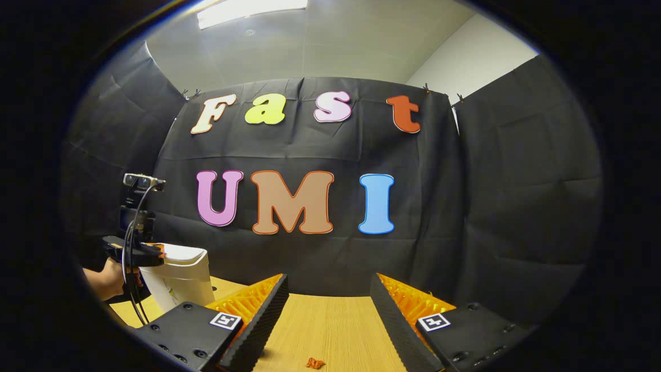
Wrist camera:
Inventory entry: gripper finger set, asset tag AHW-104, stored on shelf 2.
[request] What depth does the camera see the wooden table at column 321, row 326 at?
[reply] 44.7 cm
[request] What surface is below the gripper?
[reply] It is a light wooden tabletop.
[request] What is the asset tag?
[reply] The asset tag is AHW-104.
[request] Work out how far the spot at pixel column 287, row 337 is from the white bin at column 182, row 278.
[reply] 36.5 cm
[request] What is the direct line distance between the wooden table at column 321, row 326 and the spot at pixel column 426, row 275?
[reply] 55.5 cm
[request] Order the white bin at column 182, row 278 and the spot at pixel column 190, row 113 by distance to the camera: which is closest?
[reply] the white bin at column 182, row 278
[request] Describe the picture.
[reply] An open gripper with orange and black fingers points over a wooden table, with colorful letters spelling "Fast UMI" on a black cloth backdrop and a person's hand holding a device at the left.
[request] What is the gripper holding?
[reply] Nothing, it's open and empty
